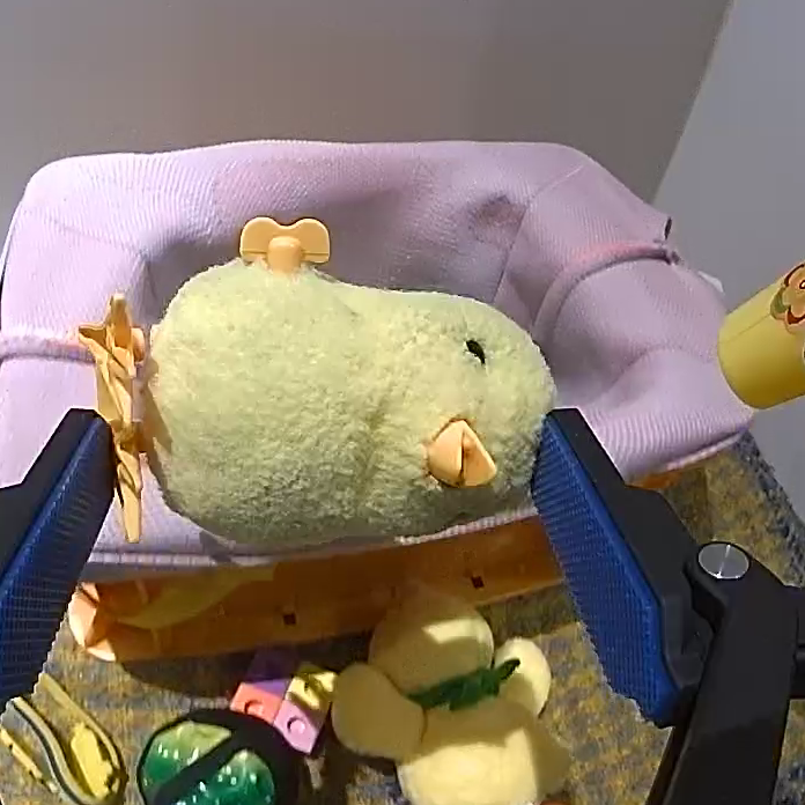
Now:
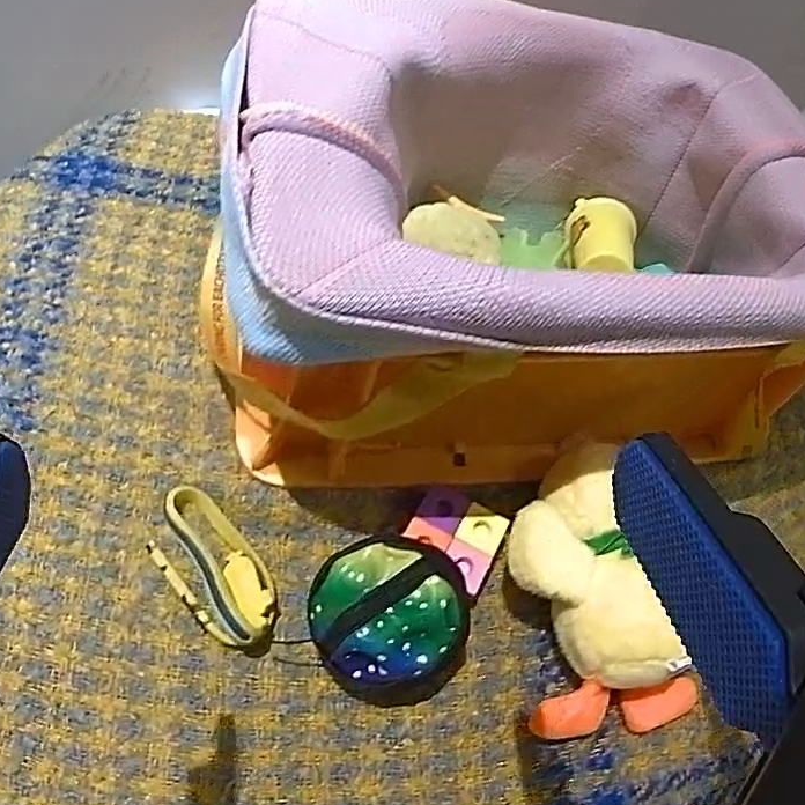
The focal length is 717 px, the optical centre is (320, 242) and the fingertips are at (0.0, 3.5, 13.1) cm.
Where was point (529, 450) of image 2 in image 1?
[360, 601]
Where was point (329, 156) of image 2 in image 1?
[67, 377]
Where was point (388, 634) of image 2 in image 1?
out of view
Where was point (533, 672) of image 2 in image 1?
out of view
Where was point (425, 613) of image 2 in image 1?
[236, 787]
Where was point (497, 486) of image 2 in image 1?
[332, 640]
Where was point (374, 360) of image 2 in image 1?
[131, 579]
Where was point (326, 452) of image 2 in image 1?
[146, 633]
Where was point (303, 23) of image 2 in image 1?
[61, 217]
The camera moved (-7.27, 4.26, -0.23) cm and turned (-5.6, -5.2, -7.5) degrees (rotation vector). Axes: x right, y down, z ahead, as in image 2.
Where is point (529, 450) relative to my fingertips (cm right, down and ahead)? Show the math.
Match in image 1: (360, 601)
Lens distortion: too large to triangulate
Depth by eye: about 30.5 cm
Right of the camera: about 9.4 cm
Down from the camera: about 9.4 cm
Offset = (right, down, depth) - fingertips = (9.4, 9.4, 30.5) - (0.0, 3.5, 13.1) = (9.4, 5.9, 17.4) cm
Between the fingers? no
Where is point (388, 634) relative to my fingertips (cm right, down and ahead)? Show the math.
Match in image 1: out of view, so can't triangulate
Depth by eye: about 21.9 cm
Right of the camera: about 2.3 cm
Down from the camera: about 13.5 cm
Offset = (right, down, depth) - fingertips = (2.3, 13.5, 21.9) - (0.0, 3.5, 13.1) = (2.3, 10.0, 8.8) cm
Between the fingers? no
